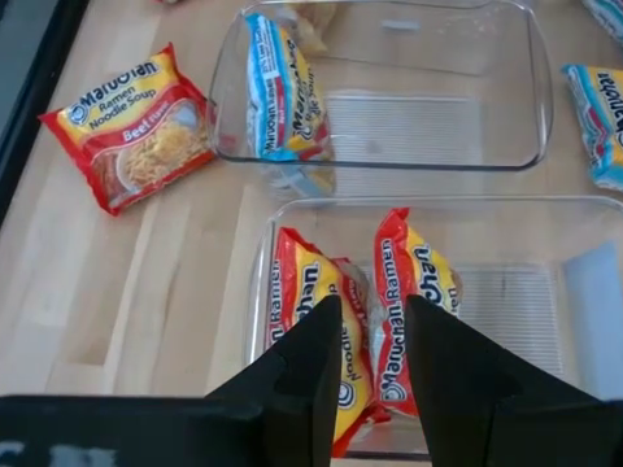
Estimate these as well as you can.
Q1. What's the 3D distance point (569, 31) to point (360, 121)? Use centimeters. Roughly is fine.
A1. The actual distance between point (569, 31) and point (360, 121) is close to 24 cm.

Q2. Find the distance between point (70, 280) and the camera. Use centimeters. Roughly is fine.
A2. From the lens, point (70, 280) is about 40 cm away.

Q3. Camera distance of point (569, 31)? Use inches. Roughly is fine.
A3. Measured from the camera, point (569, 31) is 17 in away.

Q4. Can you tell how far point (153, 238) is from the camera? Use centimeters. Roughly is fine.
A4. In camera coordinates, point (153, 238) has a depth of 41 cm.

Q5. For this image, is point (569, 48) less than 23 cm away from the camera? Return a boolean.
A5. false

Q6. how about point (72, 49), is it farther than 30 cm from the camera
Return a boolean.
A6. true

